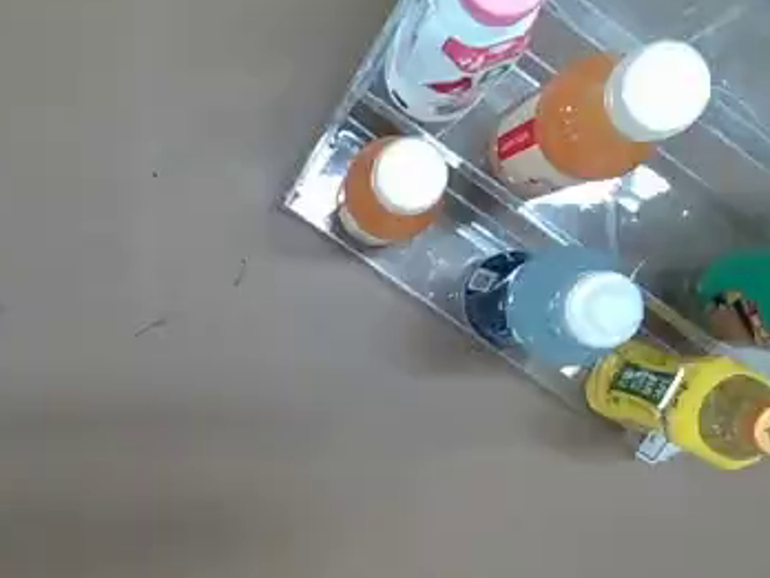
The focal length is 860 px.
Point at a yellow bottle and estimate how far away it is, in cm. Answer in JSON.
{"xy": [720, 410], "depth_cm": 49.0}
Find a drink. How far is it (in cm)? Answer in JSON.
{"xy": [591, 125], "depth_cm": 39.5}
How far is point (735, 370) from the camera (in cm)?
50.3
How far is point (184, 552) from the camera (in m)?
0.69
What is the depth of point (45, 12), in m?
0.63
